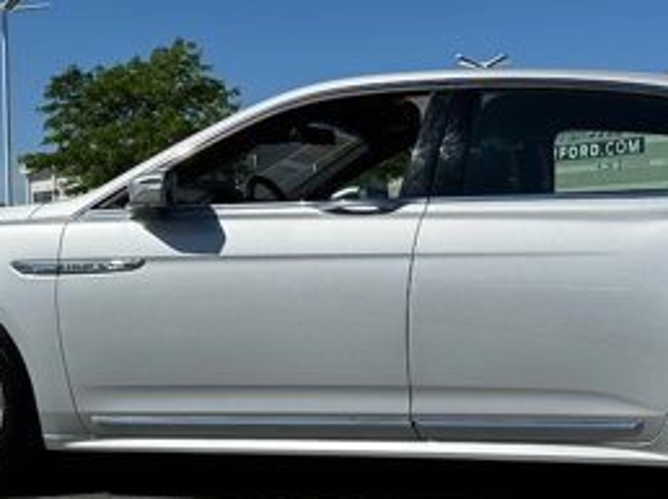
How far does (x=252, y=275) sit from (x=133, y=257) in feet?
1.55

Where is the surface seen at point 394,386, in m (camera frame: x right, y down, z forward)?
(0.21, 0.47, 4.16)

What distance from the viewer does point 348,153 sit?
4600mm

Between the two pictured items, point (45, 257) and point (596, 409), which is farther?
point (45, 257)

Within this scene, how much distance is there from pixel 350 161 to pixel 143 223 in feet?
2.56

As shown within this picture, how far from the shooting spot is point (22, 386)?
4.72 metres

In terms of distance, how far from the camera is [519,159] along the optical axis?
13.9 ft

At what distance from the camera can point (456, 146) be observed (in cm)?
431

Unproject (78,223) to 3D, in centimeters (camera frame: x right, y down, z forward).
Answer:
(-92, -9, 467)

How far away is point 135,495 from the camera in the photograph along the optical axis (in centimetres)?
478

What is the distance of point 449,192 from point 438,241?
0.72ft

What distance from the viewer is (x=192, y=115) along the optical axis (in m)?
43.9

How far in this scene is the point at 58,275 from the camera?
182 inches

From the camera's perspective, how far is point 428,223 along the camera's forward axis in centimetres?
418

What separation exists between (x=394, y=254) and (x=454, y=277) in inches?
9.0

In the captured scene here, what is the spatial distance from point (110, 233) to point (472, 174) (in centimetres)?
135

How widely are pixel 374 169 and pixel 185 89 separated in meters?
40.0

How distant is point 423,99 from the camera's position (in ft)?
14.6

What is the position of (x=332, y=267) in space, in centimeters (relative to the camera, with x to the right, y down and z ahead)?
(0, 6, 424)
